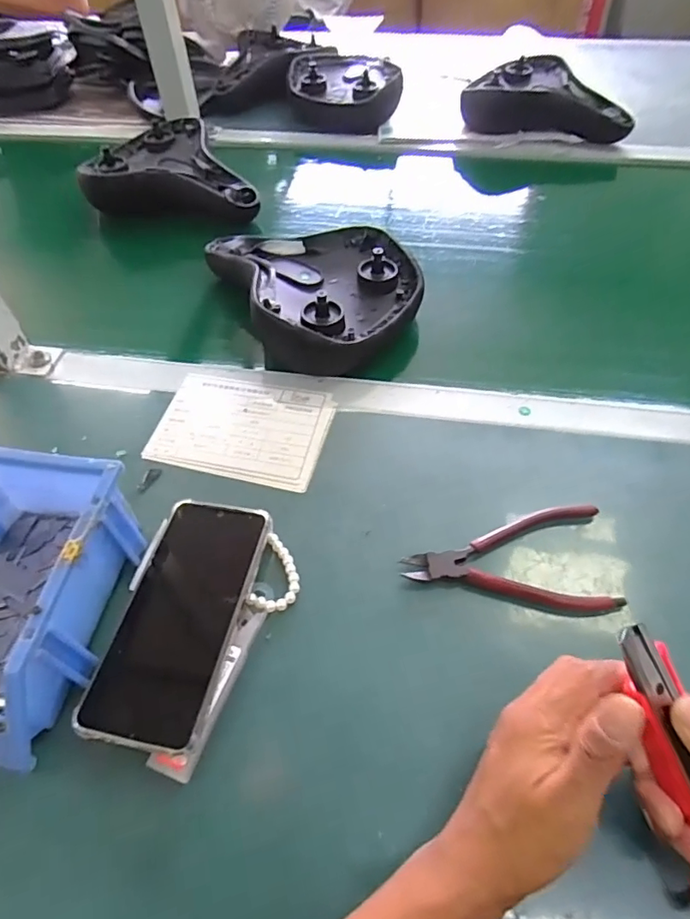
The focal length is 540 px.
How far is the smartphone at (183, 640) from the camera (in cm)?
35.8
